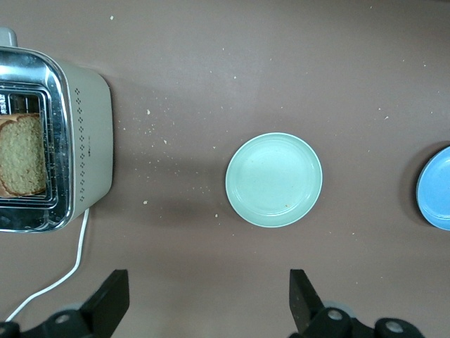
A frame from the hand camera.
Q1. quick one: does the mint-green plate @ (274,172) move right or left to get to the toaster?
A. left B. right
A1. A

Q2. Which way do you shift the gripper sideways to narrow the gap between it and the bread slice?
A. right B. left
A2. B

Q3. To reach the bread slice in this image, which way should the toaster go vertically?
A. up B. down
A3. B

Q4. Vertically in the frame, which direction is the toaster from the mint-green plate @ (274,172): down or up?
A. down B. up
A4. B

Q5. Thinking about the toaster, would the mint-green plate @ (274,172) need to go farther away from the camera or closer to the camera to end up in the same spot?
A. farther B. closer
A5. B

